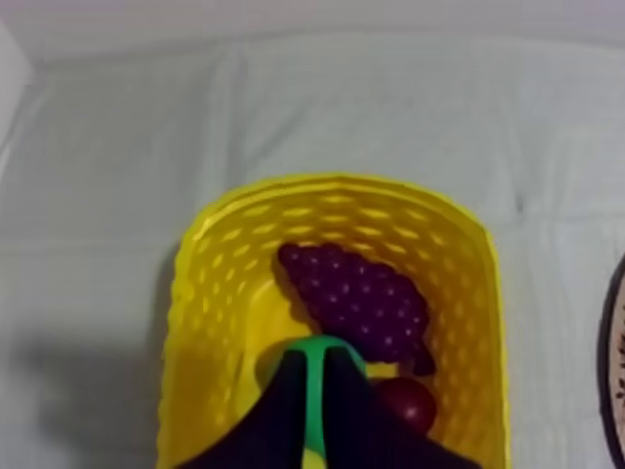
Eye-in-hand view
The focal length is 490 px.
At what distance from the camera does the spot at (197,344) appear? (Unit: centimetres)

28.2 centimetres.

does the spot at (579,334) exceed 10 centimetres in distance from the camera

Yes.

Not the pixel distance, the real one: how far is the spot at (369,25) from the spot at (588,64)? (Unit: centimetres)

24.3 centimetres.

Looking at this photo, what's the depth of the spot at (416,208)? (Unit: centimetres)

29.6 centimetres.

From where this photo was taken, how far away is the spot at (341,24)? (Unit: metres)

0.453 metres.

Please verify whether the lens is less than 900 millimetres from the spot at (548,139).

Yes.

